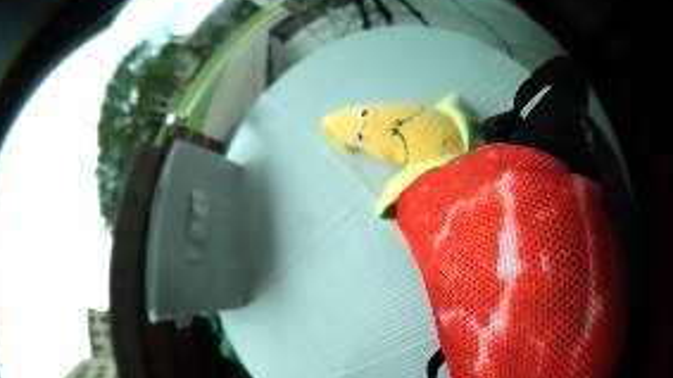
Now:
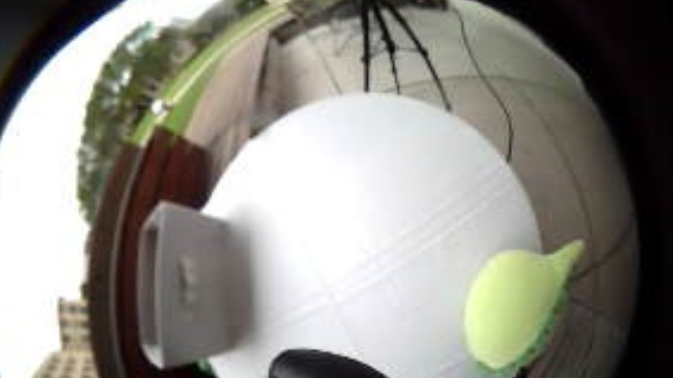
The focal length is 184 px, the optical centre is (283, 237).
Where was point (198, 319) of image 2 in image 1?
[207, 259]
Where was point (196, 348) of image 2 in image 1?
[202, 295]
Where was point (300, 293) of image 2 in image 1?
[332, 193]
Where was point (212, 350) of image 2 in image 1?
[225, 302]
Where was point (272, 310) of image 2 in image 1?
[298, 229]
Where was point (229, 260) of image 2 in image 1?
[245, 194]
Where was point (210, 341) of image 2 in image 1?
[222, 285]
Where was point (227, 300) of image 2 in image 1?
[244, 241]
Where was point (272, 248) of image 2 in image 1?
[291, 158]
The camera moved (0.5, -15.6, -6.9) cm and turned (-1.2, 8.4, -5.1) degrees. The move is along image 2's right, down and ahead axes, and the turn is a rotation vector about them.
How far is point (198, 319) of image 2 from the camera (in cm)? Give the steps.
Match in image 1: (207, 259)
Lens distortion: too large to triangulate
Depth ~ 34.8 cm
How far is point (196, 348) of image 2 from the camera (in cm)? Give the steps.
Match in image 1: (202, 295)
Lens distortion: too large to triangulate
Depth ~ 32.2 cm
